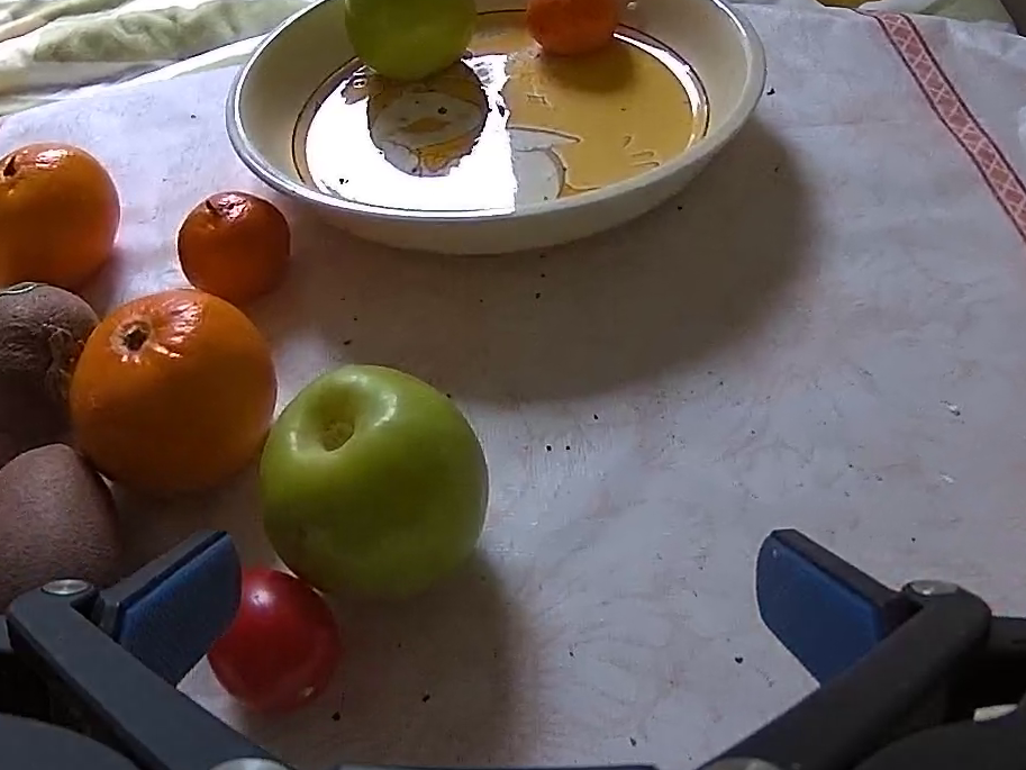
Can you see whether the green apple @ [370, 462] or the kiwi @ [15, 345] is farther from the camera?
The kiwi.

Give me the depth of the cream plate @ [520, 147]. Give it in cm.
30.3 cm.

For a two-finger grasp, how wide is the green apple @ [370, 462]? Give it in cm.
5.0 cm.

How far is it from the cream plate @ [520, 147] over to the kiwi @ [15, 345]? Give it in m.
0.188 m.

